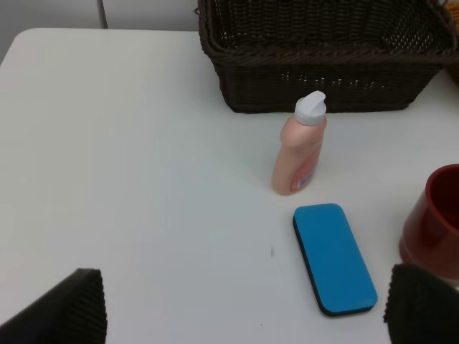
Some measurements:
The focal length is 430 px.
Q: The pink bottle — how wide is it in reality (centimeters)?
A: about 4.4 centimeters
Q: How far is the pink bottle from where the picture was taken (centimeters)?
A: about 42.1 centimeters
